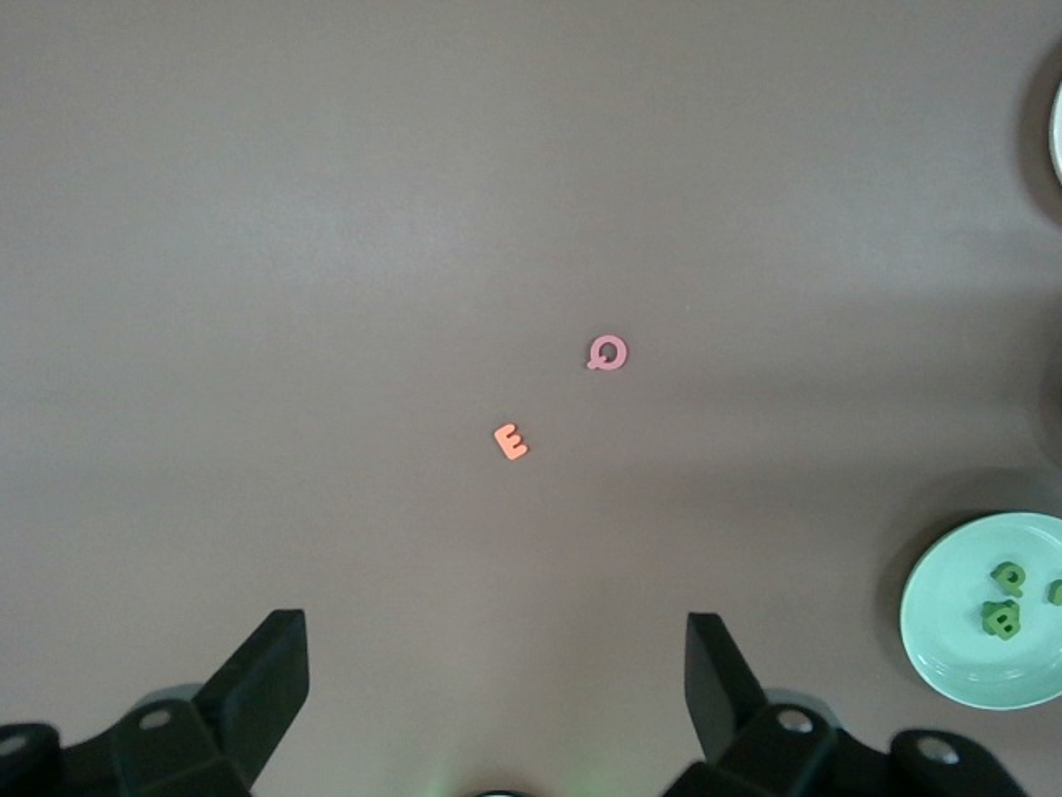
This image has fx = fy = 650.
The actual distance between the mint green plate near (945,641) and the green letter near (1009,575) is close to 8.8 centimetres.
